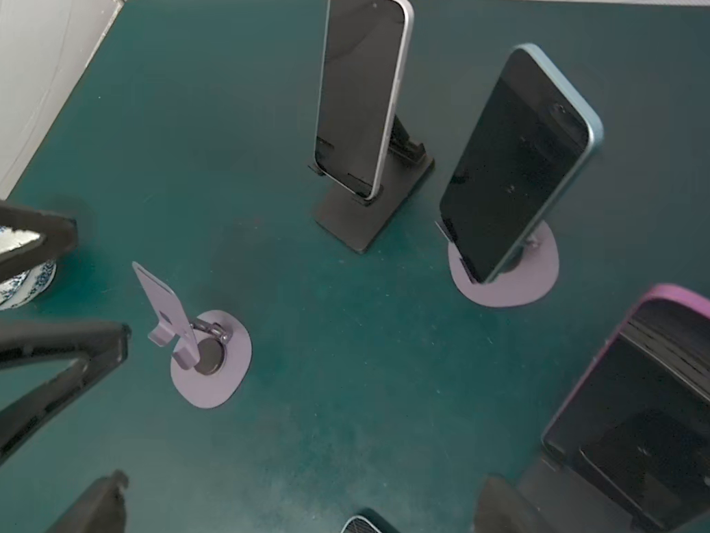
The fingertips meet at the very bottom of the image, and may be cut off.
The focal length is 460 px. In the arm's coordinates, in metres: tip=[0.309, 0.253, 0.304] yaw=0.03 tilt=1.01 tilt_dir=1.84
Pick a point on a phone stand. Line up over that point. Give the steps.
Phone stand: pixel (213, 349)
Where the gripper would land: (438, 503)
Error right in the picture: about -0.187 m
Error up in the picture: about 0.124 m
Picture right, in the arm's axes = (cos(yaw), sin(yaw)) = (cos(0.03), sin(0.03)) = (1.000, 0.030)
Picture up, in the arm's axes = (-sin(yaw), cos(yaw)) = (-0.030, 1.000)
Move = error right * picture right + error up * picture up = -0.187 * (1.000, 0.030) + 0.124 * (-0.030, 1.000) = (-0.191, 0.118) m
Goal = tip + move = (0.309, 0.253) + (-0.191, 0.118) = (0.118, 0.371) m
Length of the move = sqrt((-0.191)^2 + 0.118^2) = 0.225 m
Lined up to begin with (within 0.02 m)? 0.225 >= 0.02, so no
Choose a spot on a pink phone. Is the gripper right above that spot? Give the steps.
Pink phone: pixel (702, 403)
Where the gripper would land: (438, 503)
Error right in the picture: about 0.126 m
Error up in the picture: about 0.032 m
Picture right, in the arm's axes = (cos(yaw), sin(yaw)) = (cos(0.03), sin(0.03)) = (1.000, 0.030)
Picture up, in the arm's axes = (-sin(yaw), cos(yaw)) = (-0.030, 1.000)
Move = error right * picture right + error up * picture up = 0.126 * (1.000, 0.030) + 0.032 * (-0.030, 1.000) = (0.125, 0.036) m
Goal = tip + move = (0.309, 0.253) + (0.125, 0.036) = (0.434, 0.289) m
Length of the move = sqrt(0.125^2 + 0.036^2) = 0.130 m
Lined up (within 0.02 m)? 0.130 >= 0.02, so no
